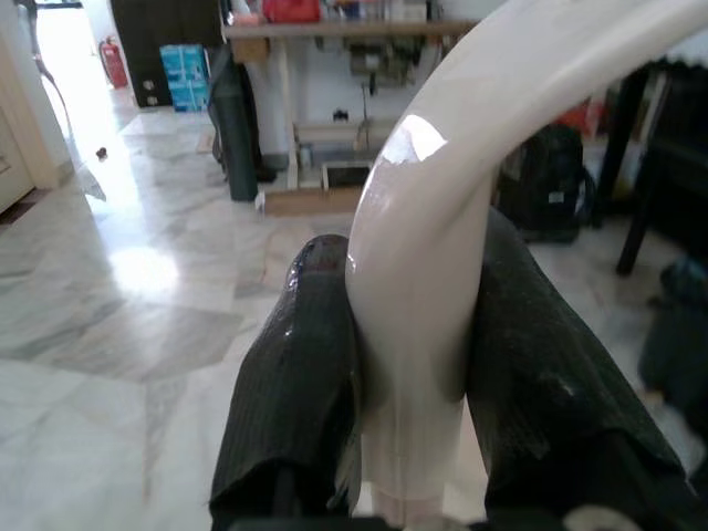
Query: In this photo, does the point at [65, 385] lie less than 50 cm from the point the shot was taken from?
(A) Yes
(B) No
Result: (B)
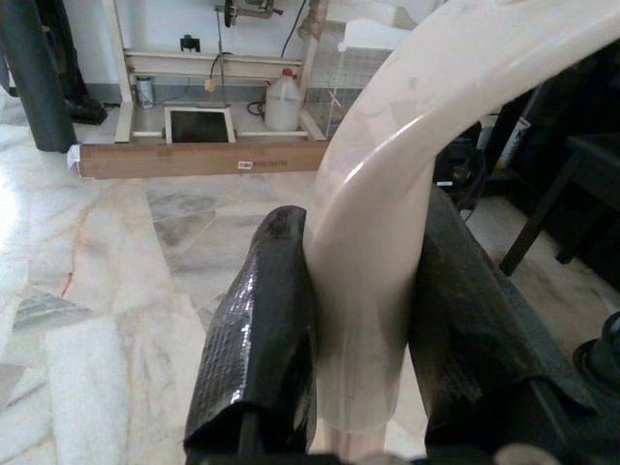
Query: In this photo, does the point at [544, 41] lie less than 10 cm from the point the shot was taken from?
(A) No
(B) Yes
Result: (B)
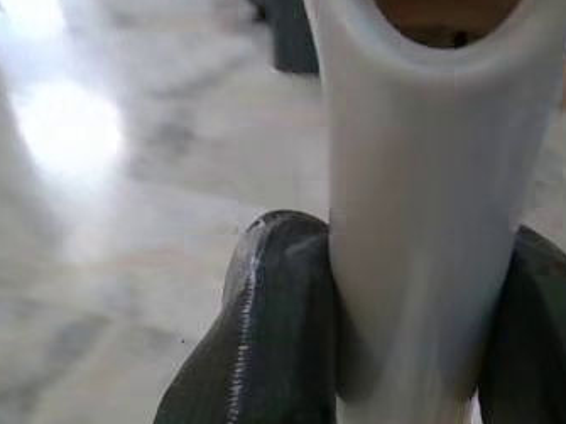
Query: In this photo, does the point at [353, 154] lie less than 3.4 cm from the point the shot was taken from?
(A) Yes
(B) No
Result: (B)
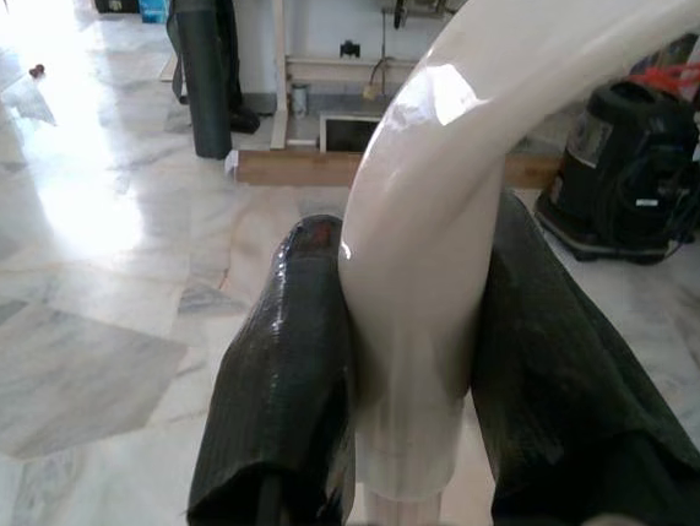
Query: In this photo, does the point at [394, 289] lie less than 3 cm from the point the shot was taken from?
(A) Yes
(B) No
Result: (B)
